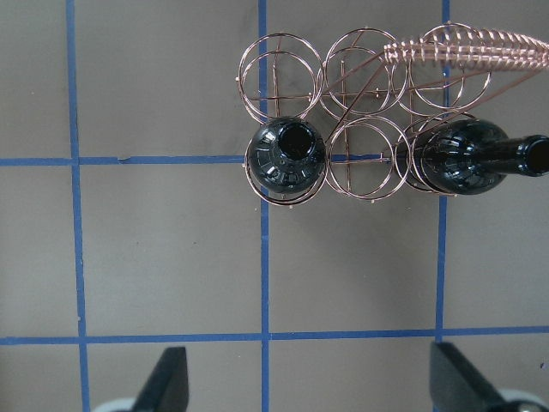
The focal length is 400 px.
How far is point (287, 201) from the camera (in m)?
0.485
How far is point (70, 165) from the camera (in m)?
0.513
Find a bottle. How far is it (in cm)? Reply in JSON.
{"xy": [286, 150], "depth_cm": 26.6}
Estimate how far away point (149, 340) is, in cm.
53.6
